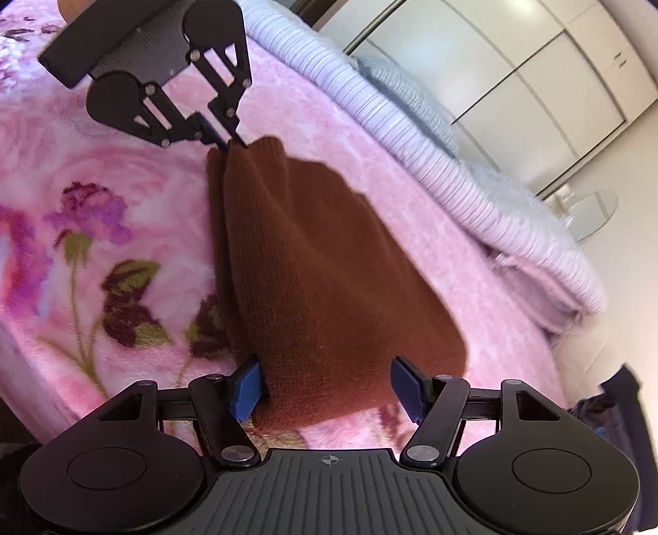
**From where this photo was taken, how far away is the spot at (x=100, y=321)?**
13.4 cm.

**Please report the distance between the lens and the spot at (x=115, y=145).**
20.6 cm.

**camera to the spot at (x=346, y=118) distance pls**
75.8 cm.

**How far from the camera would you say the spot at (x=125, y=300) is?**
15.2 cm.

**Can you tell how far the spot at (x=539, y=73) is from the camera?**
150.8 cm.

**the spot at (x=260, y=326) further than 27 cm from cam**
No.

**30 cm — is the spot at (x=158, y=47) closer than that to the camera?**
Yes.

